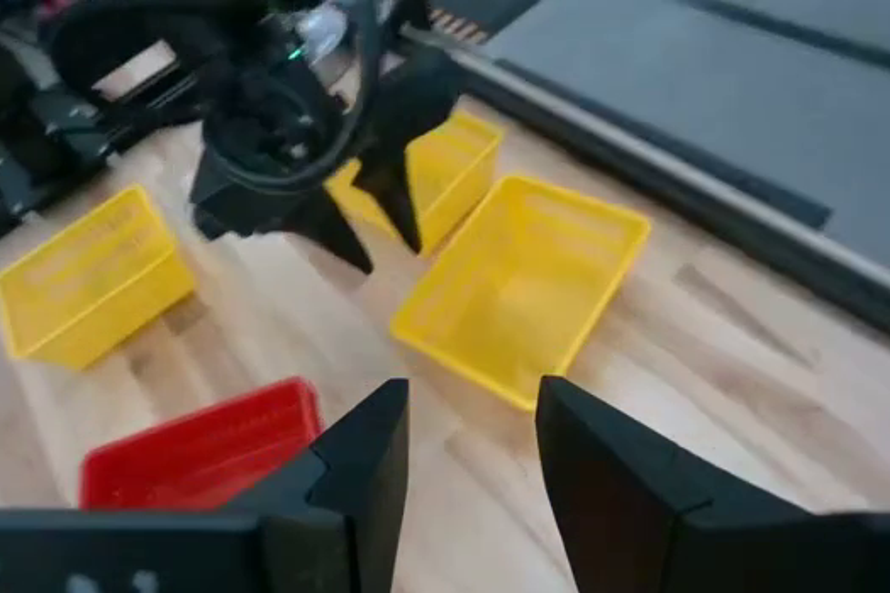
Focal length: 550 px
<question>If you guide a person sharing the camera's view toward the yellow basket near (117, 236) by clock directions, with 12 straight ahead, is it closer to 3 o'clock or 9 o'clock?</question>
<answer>9 o'clock</answer>
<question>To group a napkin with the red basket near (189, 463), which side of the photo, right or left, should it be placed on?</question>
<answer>Left</answer>
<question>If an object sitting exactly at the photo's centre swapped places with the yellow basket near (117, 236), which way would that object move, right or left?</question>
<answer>Left</answer>
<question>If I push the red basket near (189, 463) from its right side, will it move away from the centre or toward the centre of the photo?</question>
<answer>Away from the centre</answer>
